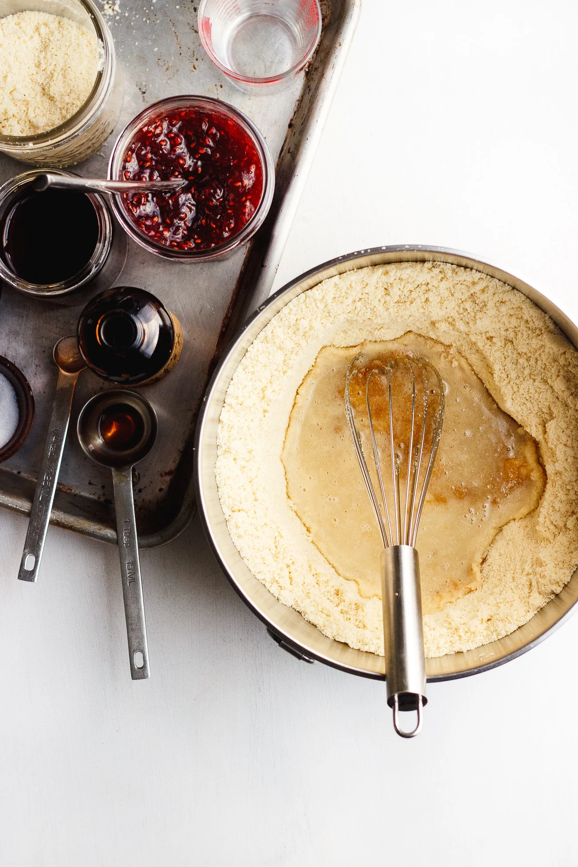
the tablespoon measuring spoon seen at x=118, y=451 distance to camera ... 14.8 inches
depth of the whisk wires ... 15.3 inches
range to point x=532, y=334 ... 14.1 inches
